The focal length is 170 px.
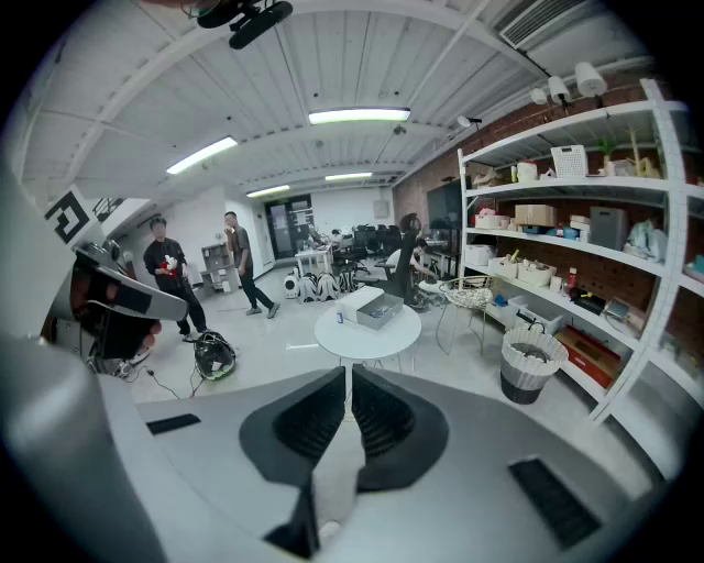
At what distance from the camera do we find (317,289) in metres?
2.616

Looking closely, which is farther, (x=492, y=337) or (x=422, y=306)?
(x=422, y=306)

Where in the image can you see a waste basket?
(531, 364)

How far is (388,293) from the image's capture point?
1413 mm

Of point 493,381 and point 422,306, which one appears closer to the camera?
point 493,381

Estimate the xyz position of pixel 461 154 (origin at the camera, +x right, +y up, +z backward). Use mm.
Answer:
(1286, 1521, -1433)

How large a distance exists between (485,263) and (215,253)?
5.290 metres

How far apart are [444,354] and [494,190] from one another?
1.587 meters

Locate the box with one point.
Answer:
[377,310]

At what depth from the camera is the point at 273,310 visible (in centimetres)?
232.0

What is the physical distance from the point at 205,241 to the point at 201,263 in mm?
584

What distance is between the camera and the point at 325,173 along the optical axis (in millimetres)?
3909

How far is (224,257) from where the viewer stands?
3542 mm

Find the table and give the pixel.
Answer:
[370,334]

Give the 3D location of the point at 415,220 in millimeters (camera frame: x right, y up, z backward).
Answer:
(544, 546, -1310)

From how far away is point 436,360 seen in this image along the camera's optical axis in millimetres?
1241

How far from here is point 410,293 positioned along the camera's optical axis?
1.454m

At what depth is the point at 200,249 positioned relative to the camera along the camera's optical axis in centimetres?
334.7

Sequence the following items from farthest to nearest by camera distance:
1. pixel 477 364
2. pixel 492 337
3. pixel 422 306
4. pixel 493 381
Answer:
pixel 422 306 > pixel 492 337 > pixel 477 364 > pixel 493 381

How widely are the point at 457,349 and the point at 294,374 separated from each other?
56.93 inches
